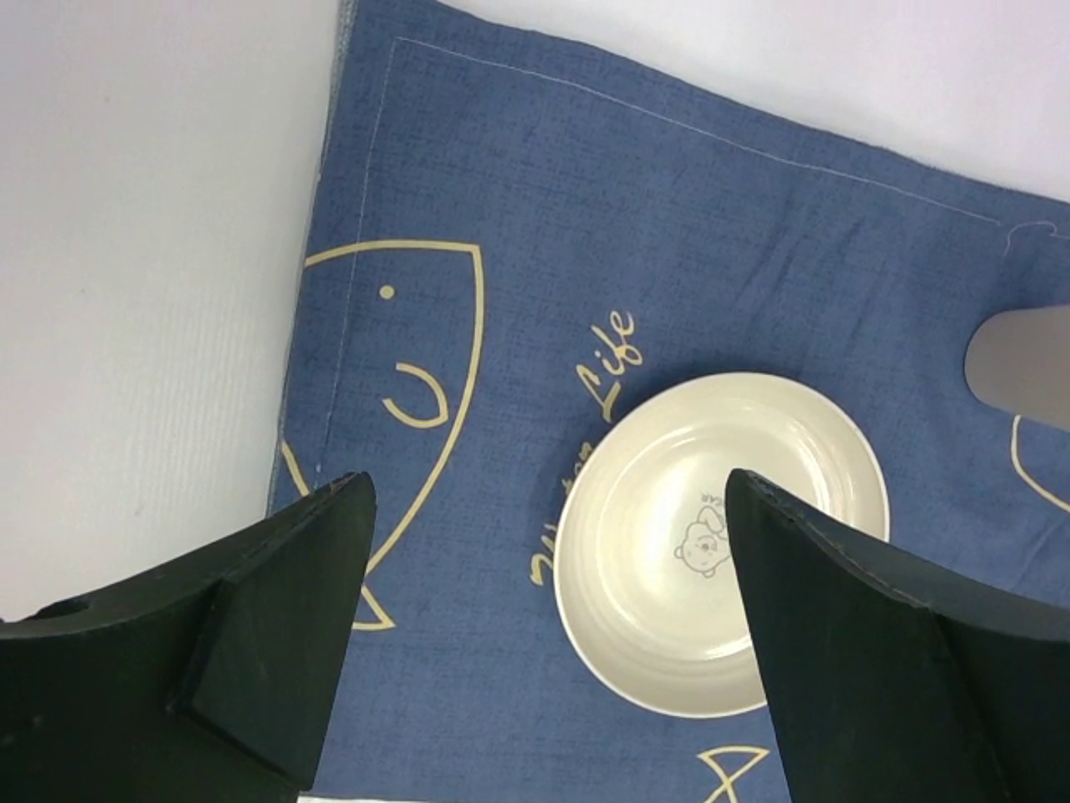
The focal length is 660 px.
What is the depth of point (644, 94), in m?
0.326
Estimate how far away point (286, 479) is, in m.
0.328
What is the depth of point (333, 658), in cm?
12.3
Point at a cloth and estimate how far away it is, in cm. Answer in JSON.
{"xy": [559, 233], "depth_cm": 33.3}
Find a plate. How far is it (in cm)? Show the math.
Position in the image: (644, 572)
Opposite edges: (600, 680), (817, 393)
Size in pixels = sqrt((817 - 600)**2 + (680 - 393)**2) = 360 px
Physical size ~ 19.7 cm
Depth = focal length * physical size / size in pixels = 660 * 19.7 / 360 = 36.1 cm
